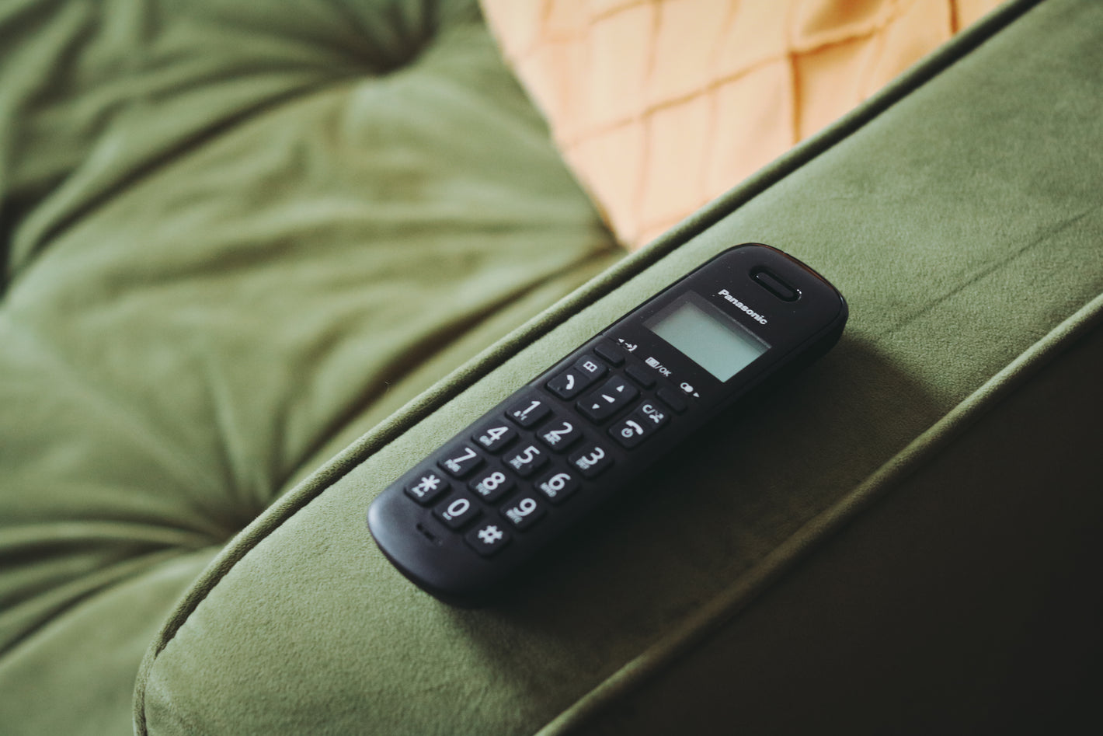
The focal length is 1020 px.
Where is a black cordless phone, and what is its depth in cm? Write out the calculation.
Location: (603, 420)
Edge pixels: (394, 562), (817, 273)
Apparent size = √((817 − 394)² + (562 − 273)²) = 512 px
Actual size ≈ 14.4 cm
Distance from the camera = focal length × actual size / apparent size = 1020 × 14.4 / 512 = 28.7 cm
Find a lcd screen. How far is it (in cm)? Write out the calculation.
Location: (707, 336)
Edge pixels: (659, 312), (753, 359)
Apparent size = √((753 − 659)² + (359 − 312)²) = 105 px
Actual size ≈ 3.1 cm
Distance from the camera = focal length × actual size / apparent size = 1020 × 3.1 / 105 = 30.1 cm
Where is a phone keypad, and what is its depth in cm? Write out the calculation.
Location: (545, 447)
Edge pixels: (437, 517), (655, 376)
Apparent size = √((655 − 437)² + (517 − 376)²) = 260 px
Actual size ≈ 7.3 cm
Distance from the camera = focal length × actual size / apparent size = 1020 × 7.3 / 260 = 28.6 cm
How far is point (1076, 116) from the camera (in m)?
0.321
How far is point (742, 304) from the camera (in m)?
0.303
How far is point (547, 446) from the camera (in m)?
0.286
